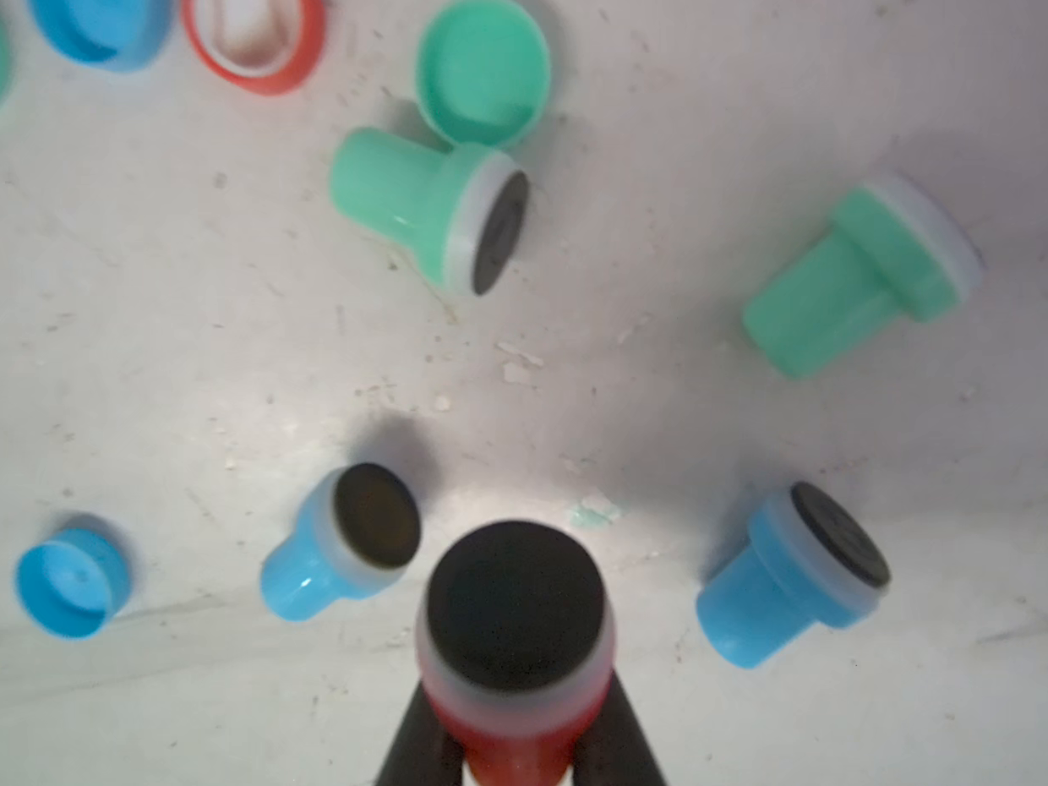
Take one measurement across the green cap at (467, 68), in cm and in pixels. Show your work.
Actual size ≈ 2.7 cm
Edges: (415, 65), (551, 74)
Apparent size = √((551 − 415)² + (74 − 65)²) = 136 px
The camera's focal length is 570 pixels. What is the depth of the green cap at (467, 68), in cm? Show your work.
Depth = focal length × actual size ÷ apparent size = 570 × 2.7 ÷ 136 = 11.3 cm
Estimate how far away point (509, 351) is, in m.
0.130
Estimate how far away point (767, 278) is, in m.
0.122
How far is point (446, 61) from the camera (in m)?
0.115
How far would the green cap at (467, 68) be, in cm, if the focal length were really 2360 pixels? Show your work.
Depth = focal length × actual size ÷ apparent size = 2360 × 2.7 ÷ 136 = 46.9 cm
